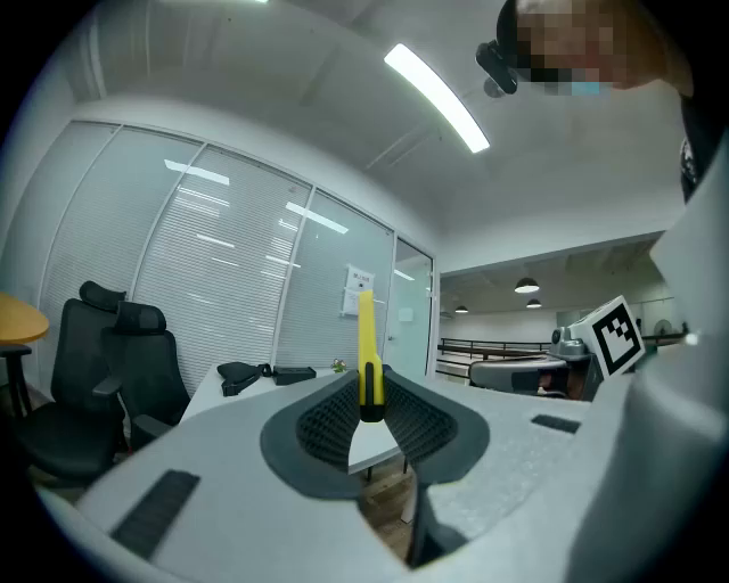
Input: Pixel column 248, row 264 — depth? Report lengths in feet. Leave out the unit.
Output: 3.5
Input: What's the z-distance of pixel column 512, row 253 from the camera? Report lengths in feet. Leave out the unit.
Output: 5.7
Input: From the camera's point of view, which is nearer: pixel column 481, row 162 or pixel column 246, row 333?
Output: pixel column 246, row 333
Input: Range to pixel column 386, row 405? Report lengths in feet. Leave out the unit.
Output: 0.3
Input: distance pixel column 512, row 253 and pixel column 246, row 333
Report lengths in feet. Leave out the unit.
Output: 9.3
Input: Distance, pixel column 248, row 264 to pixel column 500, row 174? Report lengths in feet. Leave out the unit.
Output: 11.0
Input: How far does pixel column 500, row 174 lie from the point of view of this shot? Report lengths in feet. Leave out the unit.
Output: 6.3
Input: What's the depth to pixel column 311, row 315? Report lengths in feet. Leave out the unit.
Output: 4.3
